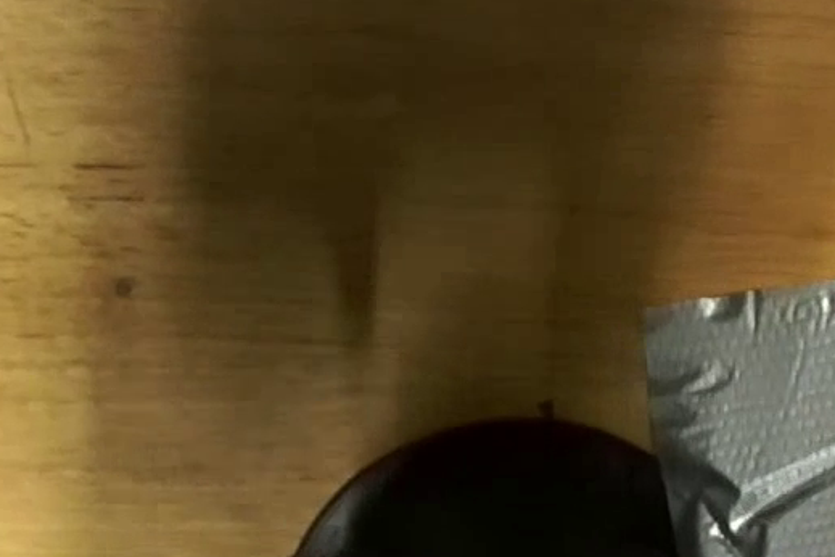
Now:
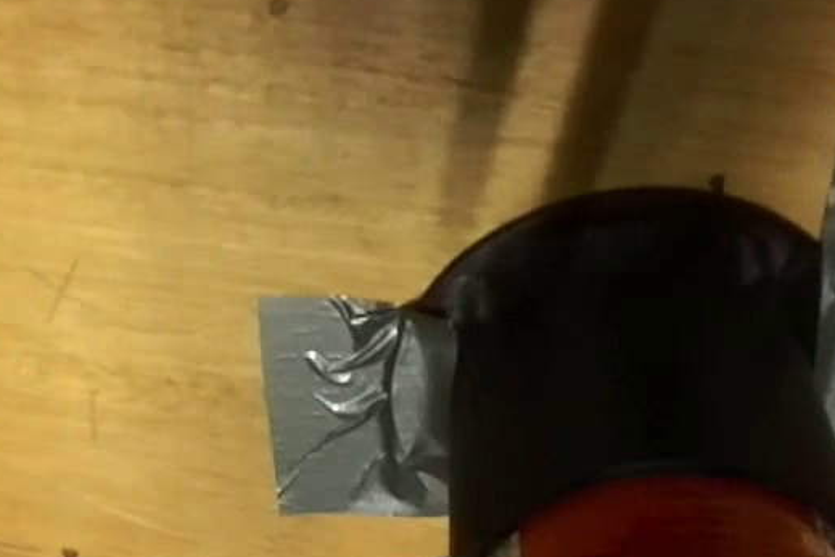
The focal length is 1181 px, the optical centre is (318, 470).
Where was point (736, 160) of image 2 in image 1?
[560, 385]
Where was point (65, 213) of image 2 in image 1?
out of view
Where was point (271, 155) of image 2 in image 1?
[131, 429]
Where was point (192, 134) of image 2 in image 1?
[55, 417]
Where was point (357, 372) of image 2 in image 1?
out of view
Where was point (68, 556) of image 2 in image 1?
out of view
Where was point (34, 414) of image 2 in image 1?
out of view
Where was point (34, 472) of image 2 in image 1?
out of view
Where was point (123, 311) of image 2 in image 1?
out of view
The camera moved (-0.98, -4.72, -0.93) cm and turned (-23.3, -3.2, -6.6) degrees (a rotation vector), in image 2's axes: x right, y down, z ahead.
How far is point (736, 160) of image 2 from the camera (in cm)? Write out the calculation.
Match in image 1: (560, 385)
Lens distortion: small
With the camera's turn undone = (560, 385) rotated by (23.3, 3.2, 6.6) degrees = (703, -108)
Disparity in y = -108 - 160 = -268 px
Pixels from centre = -108 - 470 = -578 px
Depth = (focal length * move down - pixels from centre * move ahead) / disparity = (1181 * (-4.72) - (-578) * (-0.93)) / (-268) = (-5574.32 - 537.54) / (-268) = -6111.86 / (-268) = 22.8 cm
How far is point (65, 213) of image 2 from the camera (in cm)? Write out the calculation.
Match in image 1: out of view, so can't triangulate
Depth by eye: about 24.9 cm
